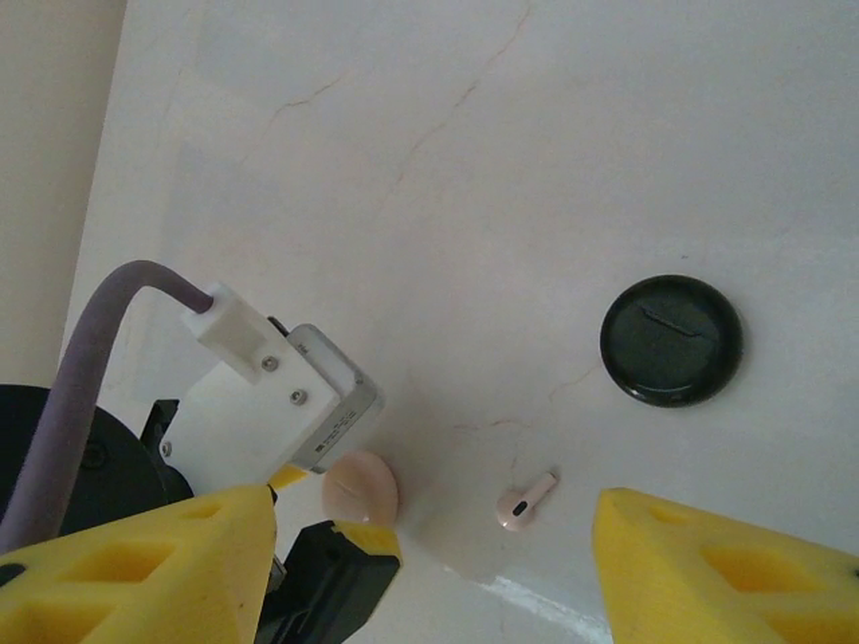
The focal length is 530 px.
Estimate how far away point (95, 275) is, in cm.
61.6
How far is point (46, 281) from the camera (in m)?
0.698
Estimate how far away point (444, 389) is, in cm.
27.2
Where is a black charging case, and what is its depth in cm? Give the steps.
Pixel: (671, 340)
Edges: (671, 275), (671, 407)
Apparent size = 407 - 275 = 132 px
Actual size ≈ 4.8 cm
Distance = focal length * actual size / apparent size = 530 * 4.8 / 132 = 19.3 cm
